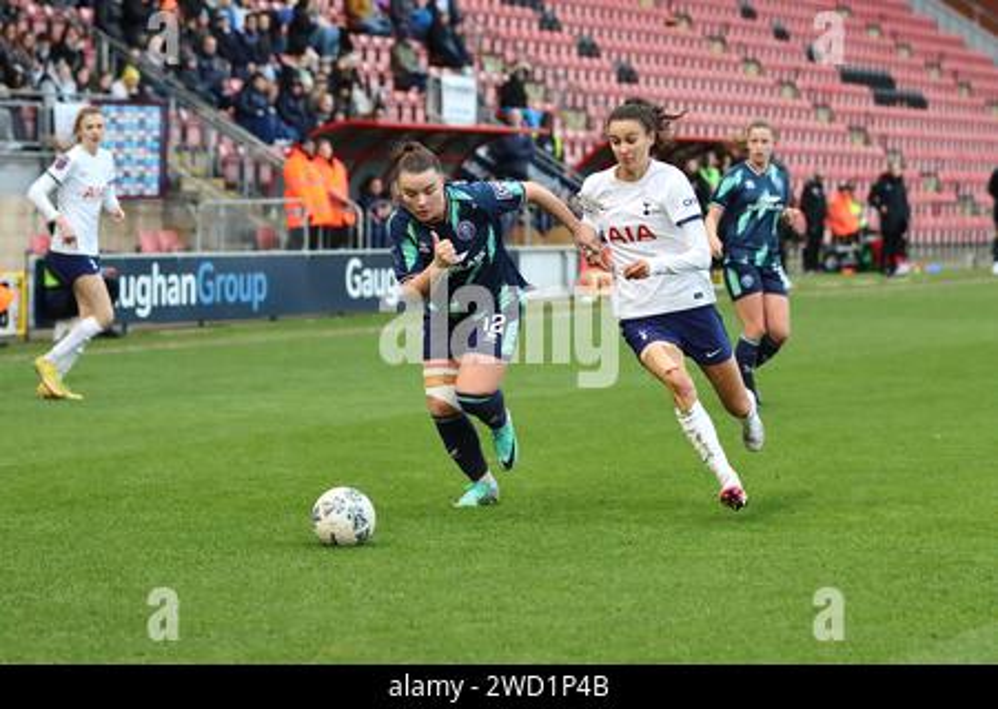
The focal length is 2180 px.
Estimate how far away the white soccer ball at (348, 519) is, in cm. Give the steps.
Edge pixels: (311, 515), (376, 515)
Physical size ≈ 29.4 cm
Apparent size = 376 − 311 = 65 px
Depth = focal length × physical size ÷ apparent size = 2180 × 29.4 ÷ 65 = 986.0 cm
